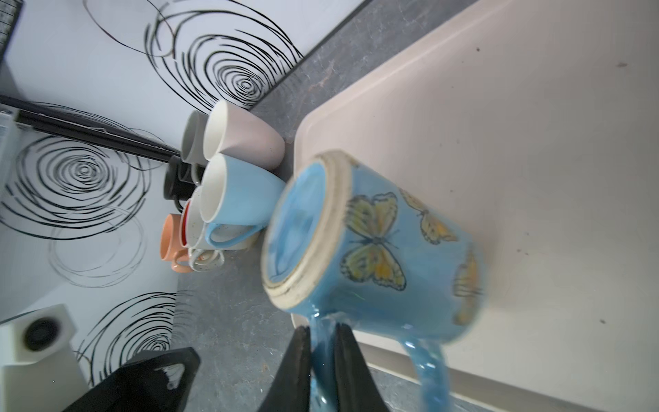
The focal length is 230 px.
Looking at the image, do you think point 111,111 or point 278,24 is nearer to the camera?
point 278,24

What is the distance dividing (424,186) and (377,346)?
0.14m

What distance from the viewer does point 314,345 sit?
0.08 m

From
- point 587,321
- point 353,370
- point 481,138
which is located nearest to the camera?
point 353,370

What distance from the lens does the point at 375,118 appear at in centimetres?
24.9

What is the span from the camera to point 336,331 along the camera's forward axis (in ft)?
0.28

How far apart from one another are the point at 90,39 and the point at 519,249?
661mm

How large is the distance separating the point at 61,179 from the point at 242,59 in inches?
22.75

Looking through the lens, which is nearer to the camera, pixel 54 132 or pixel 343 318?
pixel 343 318

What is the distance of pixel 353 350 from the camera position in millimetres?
75

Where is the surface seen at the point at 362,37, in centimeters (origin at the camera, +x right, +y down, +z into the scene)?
(5.0, -19.4, 28.5)

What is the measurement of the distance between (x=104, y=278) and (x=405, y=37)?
845mm

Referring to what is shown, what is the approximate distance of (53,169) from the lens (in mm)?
581

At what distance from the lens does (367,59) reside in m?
0.27

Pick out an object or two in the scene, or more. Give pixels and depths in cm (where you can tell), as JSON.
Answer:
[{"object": "butterfly mug", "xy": [374, 250]}, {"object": "beige plastic tray", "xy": [534, 124], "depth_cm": 15.4}]

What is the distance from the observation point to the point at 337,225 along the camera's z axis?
90 millimetres

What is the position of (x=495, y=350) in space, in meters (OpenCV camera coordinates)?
(0.114, 0.090, 0.151)

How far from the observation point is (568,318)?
131mm
